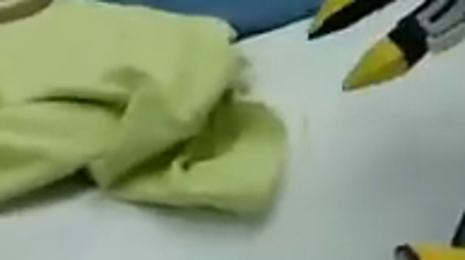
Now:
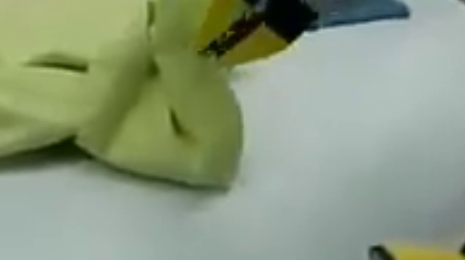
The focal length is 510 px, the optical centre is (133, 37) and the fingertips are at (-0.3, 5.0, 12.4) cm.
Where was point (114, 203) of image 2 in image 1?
[133, 233]
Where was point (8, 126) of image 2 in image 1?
[20, 165]
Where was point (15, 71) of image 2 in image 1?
[19, 108]
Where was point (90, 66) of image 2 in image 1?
[92, 94]
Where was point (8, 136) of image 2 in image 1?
[21, 175]
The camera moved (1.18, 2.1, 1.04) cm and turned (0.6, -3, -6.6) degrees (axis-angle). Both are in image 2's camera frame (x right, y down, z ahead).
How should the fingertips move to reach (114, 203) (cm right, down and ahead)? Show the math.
Match in image 1: (133, 233)
Lens distortion: too large to triangulate
Estimated depth ≈ 26.5 cm
Right of the camera ≈ -1.1 cm
Down from the camera ≈ 9.0 cm
Offset = (right, down, depth) - fingertips = (-1.1, 9.0, 26.5) - (-0.3, 5.0, 12.4) = (-0.8, 4.0, 14.1) cm
Would closing now pinch that exact spot? no
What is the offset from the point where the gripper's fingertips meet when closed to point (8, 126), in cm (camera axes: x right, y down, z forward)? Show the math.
Match in image 1: (20, 165)
Lens distortion: too large to triangulate
Estimated depth ≈ 28.0 cm
Right of the camera ≈ -7.1 cm
Down from the camera ≈ 5.0 cm
Offset = (right, down, depth) - fingertips = (-7.1, 5.0, 28.0) - (-0.3, 5.0, 12.4) = (-6.8, 0.0, 15.6) cm
Would closing now pinch that exact spot? no
